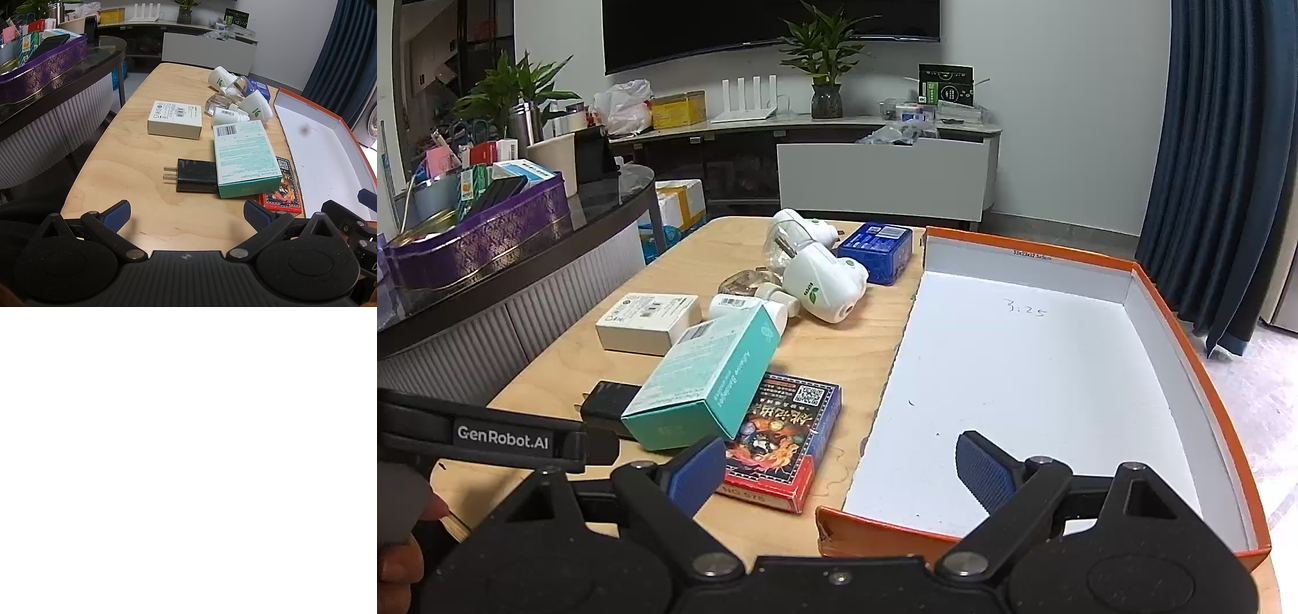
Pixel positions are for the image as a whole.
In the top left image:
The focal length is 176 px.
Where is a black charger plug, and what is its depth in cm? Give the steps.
Location: (195, 175)
Endpoints: (190, 191), (191, 159)
Span in pixels = sqrt((191 - 190)^2 + (191 - 159)^2) = 32 px
Actual span ≈ 3.6 cm
Distance = focal length * actual span / span in pixels = 176 * 3.6 / 32 = 19.8 cm
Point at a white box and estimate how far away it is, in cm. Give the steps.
Location: (175, 119)
Endpoints: (148, 116), (202, 123)
Span in pixels = sqrt((202 - 148)^2 + (123 - 116)^2) = 54 px
Actual span ≈ 7.5 cm
Distance = focal length * actual span / span in pixels = 176 * 7.5 / 54 = 24.4 cm
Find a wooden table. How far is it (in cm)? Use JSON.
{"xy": [132, 146], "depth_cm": 23.1}
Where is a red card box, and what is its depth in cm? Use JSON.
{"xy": [282, 191], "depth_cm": 19.3}
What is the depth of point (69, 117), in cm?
32.7
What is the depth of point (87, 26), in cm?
40.0
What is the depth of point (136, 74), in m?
1.235
